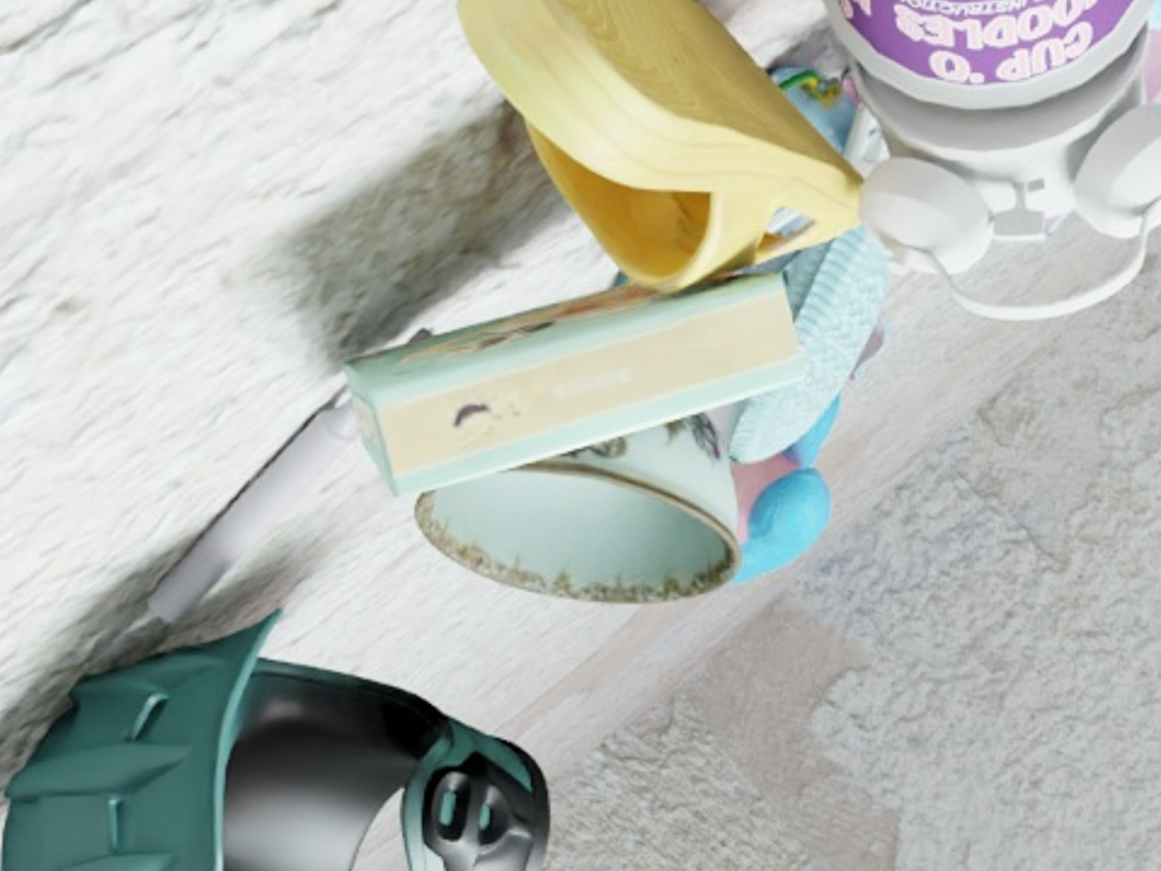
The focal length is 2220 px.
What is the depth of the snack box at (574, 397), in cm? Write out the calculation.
Opposite edges: (358, 435), (792, 315)
Physical size ≈ 16.6 cm
Size in pixels = √((792 - 358)² + (435 - 315)²) = 450 px
Distance from the camera = focal length × physical size / size in pixels = 2220 × 16.6 / 450 = 81.9 cm
